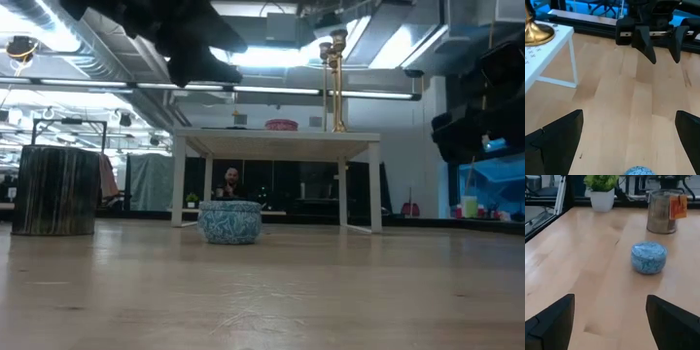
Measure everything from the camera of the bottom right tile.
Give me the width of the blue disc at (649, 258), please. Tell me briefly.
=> Looks like 2.2 inches.
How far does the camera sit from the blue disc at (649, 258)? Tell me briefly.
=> Roughly 11.3 inches.
